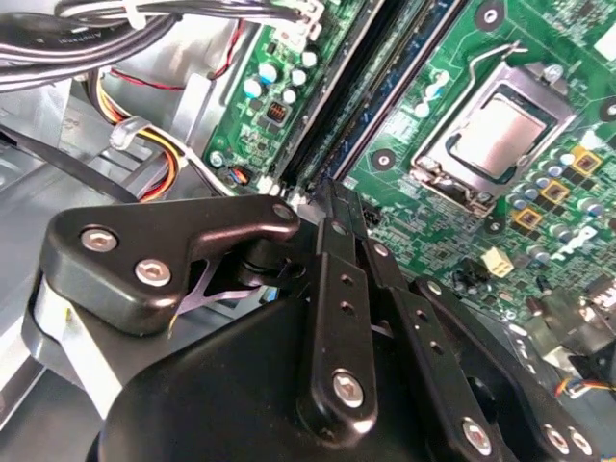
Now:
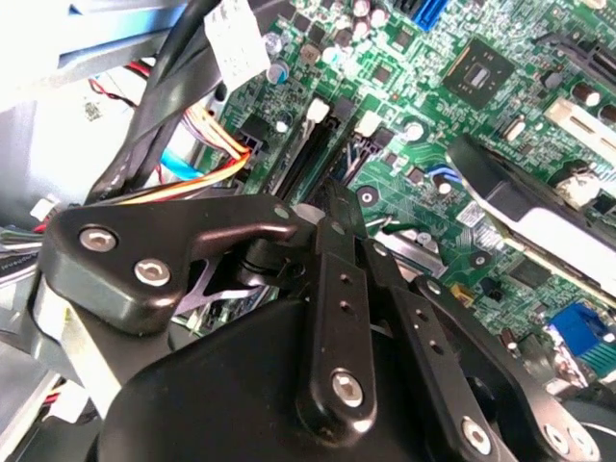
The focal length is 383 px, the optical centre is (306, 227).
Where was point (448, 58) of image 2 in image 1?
out of view
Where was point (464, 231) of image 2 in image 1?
[602, 65]
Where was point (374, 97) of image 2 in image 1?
out of view
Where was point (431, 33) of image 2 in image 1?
out of view
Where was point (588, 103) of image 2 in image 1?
out of view
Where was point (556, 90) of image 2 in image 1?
out of view
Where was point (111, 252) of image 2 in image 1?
on the gripper
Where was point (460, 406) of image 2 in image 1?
on the gripper
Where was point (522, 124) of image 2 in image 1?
out of view
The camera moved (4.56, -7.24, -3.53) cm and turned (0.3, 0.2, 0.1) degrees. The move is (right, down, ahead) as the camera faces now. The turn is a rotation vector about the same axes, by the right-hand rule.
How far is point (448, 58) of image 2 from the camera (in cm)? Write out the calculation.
Match in image 1: out of view, so can't triangulate
Depth ~ 15.6 cm
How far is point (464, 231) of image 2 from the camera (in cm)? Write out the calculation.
Match in image 1: (602, 65)
Lens distortion: small
Corrected for the turn = (602, 65) rotated by (-0.3, -0.2, -0.1) degrees = (599, 67)
Shift in y = 67 - 231 = -164 px
Pixels from centre = 67 - 227 = -160 px
Depth = (focal length * move down - pixels from centre * move ahead) / shift = (383 * (-7.24) - (-160) * (-3.53)) / (-164) = (-2772.92 - 564.8) / (-164) = -3337.72 / (-164) = 20.4 cm
